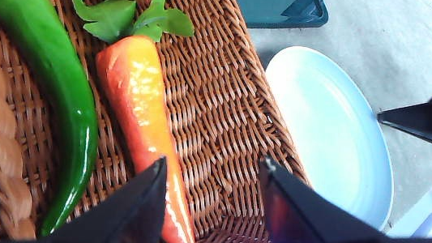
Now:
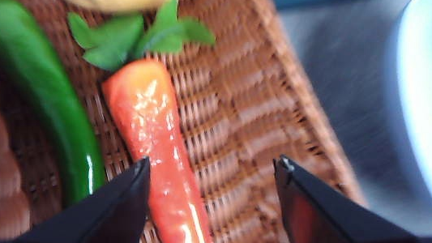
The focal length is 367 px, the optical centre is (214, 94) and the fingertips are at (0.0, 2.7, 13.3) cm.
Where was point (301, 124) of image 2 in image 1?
[260, 108]
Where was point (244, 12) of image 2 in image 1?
[217, 12]
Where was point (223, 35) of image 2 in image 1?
[196, 31]
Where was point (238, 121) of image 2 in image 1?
[205, 106]
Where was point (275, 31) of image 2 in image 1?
[242, 30]
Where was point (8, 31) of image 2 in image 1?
out of view
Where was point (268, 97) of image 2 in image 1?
[233, 86]
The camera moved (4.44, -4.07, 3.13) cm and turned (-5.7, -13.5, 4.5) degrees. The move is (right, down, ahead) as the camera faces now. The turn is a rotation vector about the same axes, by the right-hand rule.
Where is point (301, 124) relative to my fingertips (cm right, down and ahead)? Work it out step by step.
Same point in image 1: (260, 108)
Lens distortion: small
With the camera's turn undone = (260, 108) rotated by (5.7, 13.5, -4.5) degrees = (352, 64)
Disparity in y = 64 - 124 = -60 px
Pixels from centre = 64 - 94 = -30 px
Depth = (focal length · move down - pixels from centre · move ahead) / disparity = (367 · (-4.07) - (-30) · 3.13) / (-60) = (-1493.69 - (-93.9)) / (-60) = -1399.79 / (-60) = 23.3 cm
Right of the camera = (x - centre x) · depth / focal length = (301 - 214) · 23.3 / 367 = 5.5 cm
Down from the camera = (y - centre y) · depth / focal length = (124 - 94) · 23.3 / 367 = 1.9 cm
From the fingertips = (right, down, depth) - fingertips = (5.5, 1.9, 23.3) - (0.0, 2.7, 13.3) = (5.5, -0.8, 10.0) cm
Between the fingers? no
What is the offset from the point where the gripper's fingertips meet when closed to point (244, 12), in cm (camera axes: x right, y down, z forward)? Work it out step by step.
Same point in image 1: (217, 12)
Lens distortion: small
With the camera's turn undone = (217, 12) rotated by (5.7, 13.5, -4.5) degrees = (298, -34)
Disparity in x = 298 - 244 = 54 px
Pixels from centre = 298 - 214 = 84 px
Depth = (focal length · move right - pixels from centre · move ahead) / disparity = (367 · 4.44 - 84 · 3.13) / 54 = (1629.48 - 262.92) / 54 = 1366.56 / 54 = 25.3 cm
Right of the camera = (x - centre x) · depth / focal length = (244 - 214) · 25.3 / 367 = 2.1 cm
Down from the camera = (y - centre y) · depth / focal length = (12 - 94) · 25.3 / 367 = -5.7 cm
From the fingertips = (right, down, depth) - fingertips = (2.1, -5.7, 25.3) - (0.0, 2.7, 13.3) = (2.1, -8.4, 12.0) cm
Between the fingers? no
